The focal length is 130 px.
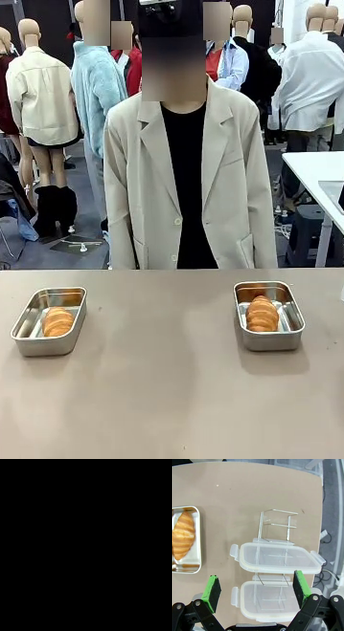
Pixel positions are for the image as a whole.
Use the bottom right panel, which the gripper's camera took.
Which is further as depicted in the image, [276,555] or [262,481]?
[262,481]

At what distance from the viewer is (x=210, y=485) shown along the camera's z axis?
1.156 ft

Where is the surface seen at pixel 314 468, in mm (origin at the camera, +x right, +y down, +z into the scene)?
(632, -862, 1205)

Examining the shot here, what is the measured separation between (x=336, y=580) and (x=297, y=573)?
1624 mm

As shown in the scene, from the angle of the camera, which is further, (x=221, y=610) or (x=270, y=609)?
(x=221, y=610)

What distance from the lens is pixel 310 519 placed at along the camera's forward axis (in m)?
0.403

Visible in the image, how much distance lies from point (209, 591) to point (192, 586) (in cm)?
35.2

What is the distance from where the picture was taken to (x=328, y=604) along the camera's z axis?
87 mm

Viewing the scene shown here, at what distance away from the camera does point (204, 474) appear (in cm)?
34.4

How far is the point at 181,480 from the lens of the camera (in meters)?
0.336

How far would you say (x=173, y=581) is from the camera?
1.246 feet

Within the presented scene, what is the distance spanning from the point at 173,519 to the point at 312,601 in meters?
0.423

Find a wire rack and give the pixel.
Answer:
[275, 518]

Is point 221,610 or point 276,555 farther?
point 221,610

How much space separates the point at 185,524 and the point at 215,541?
104mm

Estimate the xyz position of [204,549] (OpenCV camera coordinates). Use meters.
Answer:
(-0.164, 0.012, 0.378)

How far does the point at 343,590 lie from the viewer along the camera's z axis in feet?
4.265

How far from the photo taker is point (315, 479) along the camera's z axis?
38.6 centimetres
